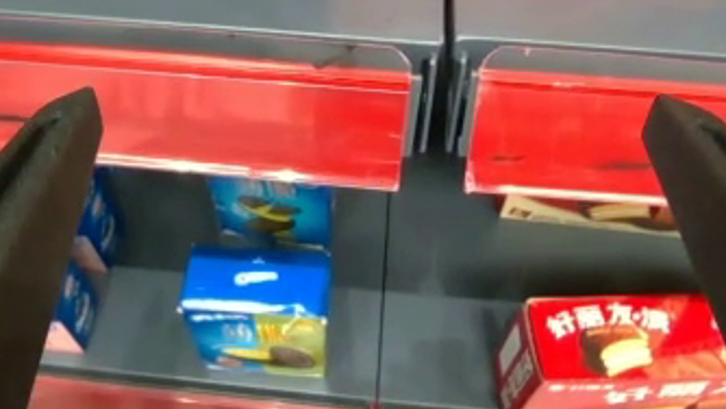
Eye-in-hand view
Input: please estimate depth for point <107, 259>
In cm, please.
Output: Around 59.7 centimeters.
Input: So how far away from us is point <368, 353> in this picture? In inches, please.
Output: The depth is 23.0 inches.
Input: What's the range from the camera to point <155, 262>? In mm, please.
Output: Point <155, 262> sits about 611 millimeters away.
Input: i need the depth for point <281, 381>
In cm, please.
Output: Somewhere near 56.5 centimeters.
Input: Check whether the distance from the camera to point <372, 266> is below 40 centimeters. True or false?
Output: False.
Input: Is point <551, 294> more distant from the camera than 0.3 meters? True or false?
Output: True.
